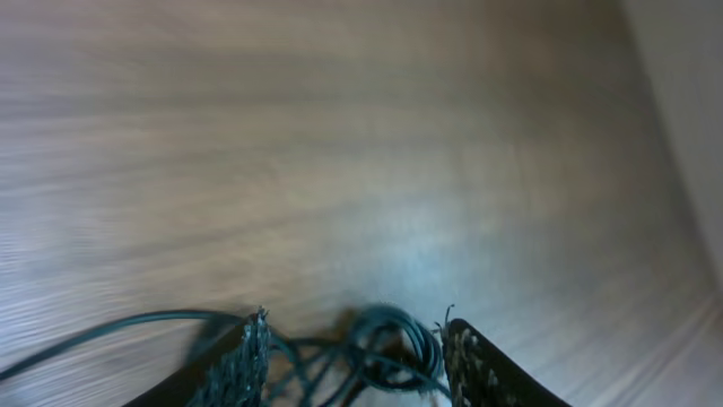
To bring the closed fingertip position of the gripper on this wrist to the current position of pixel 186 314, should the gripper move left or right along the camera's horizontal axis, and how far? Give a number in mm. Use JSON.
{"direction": "left", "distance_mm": 116}

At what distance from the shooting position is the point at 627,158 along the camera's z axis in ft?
1.923

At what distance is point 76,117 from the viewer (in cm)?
23.6

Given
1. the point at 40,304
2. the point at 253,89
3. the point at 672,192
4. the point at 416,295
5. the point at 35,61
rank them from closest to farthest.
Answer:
1. the point at 40,304
2. the point at 35,61
3. the point at 253,89
4. the point at 416,295
5. the point at 672,192

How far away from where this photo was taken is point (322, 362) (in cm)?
28.0

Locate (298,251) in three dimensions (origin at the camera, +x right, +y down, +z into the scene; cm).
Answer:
(-5.0, 3.7, 29.0)

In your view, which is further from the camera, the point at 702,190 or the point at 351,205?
the point at 702,190

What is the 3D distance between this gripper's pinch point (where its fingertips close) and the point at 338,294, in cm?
20.8

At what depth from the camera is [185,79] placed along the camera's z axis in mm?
275

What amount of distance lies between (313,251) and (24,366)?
0.183m

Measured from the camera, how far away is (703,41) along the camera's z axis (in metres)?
0.641

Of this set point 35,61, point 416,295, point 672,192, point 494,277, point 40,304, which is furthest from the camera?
point 672,192

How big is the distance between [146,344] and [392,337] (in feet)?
0.605

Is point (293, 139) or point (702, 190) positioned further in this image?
point (702, 190)

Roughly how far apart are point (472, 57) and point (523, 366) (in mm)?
358

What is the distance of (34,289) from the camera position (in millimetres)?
208

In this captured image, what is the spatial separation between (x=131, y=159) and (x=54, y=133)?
0.145ft

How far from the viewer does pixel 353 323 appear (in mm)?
299

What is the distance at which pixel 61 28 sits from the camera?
24.2 cm

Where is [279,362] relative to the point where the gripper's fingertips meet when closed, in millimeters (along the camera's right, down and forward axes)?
(-59, 81, 170)

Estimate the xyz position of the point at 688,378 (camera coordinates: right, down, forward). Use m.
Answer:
(0.484, 0.257, 0.539)

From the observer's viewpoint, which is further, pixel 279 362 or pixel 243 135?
pixel 243 135

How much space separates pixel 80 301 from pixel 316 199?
0.170 metres

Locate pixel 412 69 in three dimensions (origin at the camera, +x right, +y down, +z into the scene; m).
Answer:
(0.054, -0.145, 0.393)

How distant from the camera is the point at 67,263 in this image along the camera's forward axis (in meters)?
0.218

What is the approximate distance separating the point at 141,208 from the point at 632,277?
611 mm

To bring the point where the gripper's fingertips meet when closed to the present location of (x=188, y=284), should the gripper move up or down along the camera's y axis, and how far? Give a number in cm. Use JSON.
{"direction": "down", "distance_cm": 2.0}
